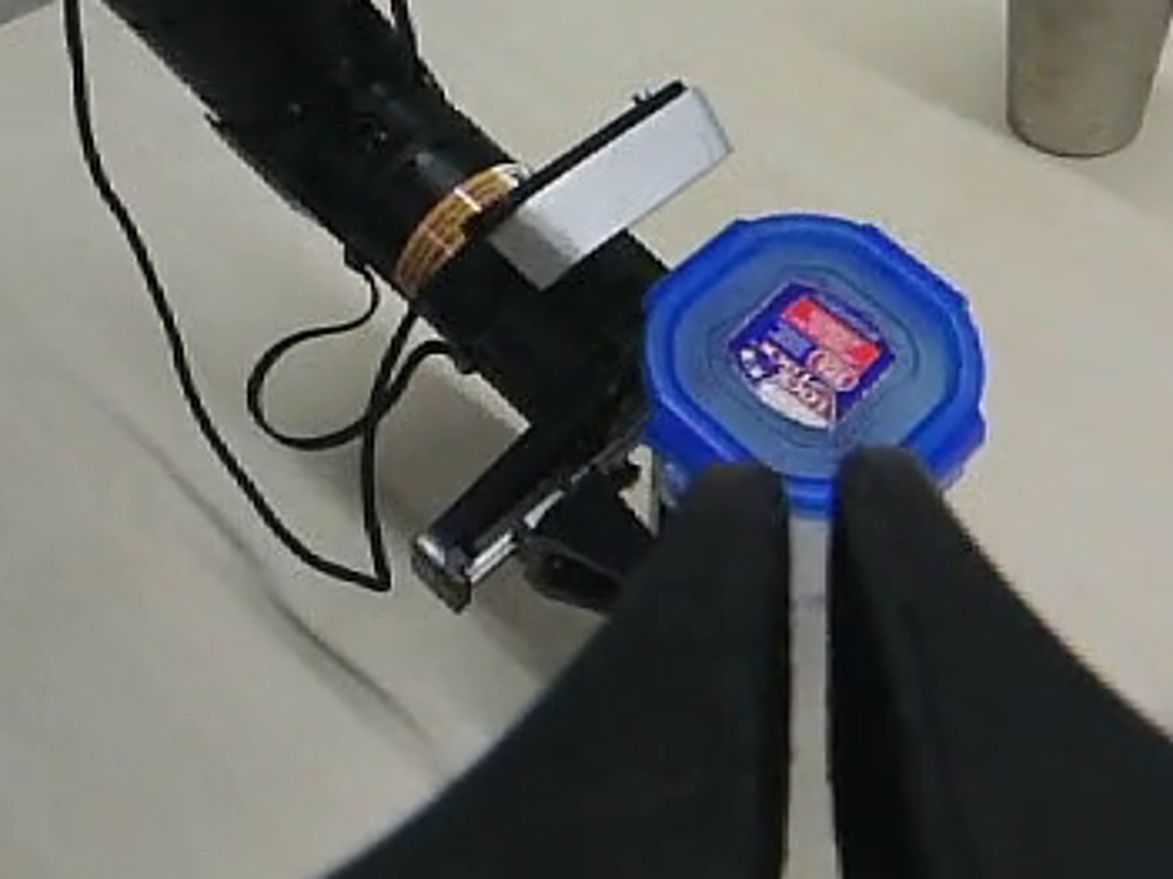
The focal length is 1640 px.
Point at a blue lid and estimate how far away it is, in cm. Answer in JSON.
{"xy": [807, 342], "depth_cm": 40.8}
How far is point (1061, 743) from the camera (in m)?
0.076
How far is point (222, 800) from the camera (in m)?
0.513
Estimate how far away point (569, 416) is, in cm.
48.3
